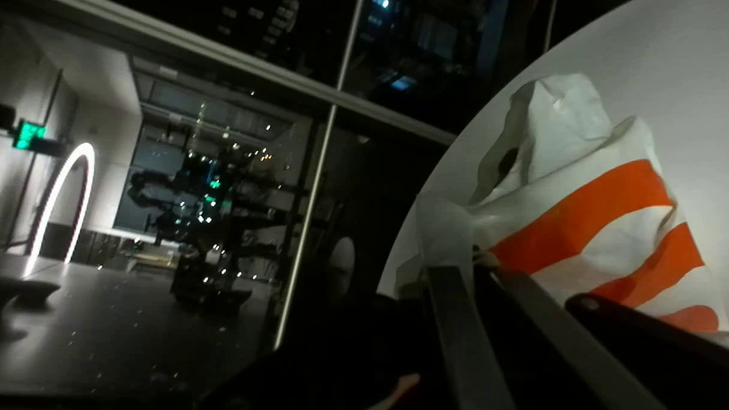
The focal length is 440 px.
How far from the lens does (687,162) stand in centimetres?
36.0

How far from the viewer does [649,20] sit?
1.397 feet

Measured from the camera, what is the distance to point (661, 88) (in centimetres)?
39.6

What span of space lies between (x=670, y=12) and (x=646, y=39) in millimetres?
28

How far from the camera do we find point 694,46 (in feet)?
1.243

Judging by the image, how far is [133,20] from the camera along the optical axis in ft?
5.441

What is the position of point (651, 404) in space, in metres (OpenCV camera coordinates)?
(0.048, 0.034, 0.073)

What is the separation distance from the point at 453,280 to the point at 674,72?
383 mm

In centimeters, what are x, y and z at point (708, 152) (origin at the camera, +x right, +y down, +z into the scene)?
(27.2, -4.1, 34.6)

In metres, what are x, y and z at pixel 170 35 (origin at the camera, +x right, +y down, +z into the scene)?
(-0.745, -0.653, 1.721)

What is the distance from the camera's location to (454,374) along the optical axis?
83mm

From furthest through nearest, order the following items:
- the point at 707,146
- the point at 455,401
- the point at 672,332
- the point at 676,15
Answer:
the point at 676,15, the point at 707,146, the point at 672,332, the point at 455,401

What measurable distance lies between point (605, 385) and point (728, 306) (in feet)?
1.031

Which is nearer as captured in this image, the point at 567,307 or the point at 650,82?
the point at 567,307

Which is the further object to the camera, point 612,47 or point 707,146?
point 612,47

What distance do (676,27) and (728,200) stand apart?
6.91 inches

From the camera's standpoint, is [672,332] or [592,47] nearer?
[672,332]

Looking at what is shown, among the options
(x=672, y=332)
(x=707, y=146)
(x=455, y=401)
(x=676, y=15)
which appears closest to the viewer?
(x=455, y=401)

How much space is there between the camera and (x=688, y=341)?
103 mm

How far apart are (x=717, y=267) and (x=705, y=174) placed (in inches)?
2.95

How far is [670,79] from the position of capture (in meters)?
0.390

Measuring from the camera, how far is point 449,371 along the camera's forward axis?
0.084 m

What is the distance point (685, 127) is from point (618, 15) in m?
0.161
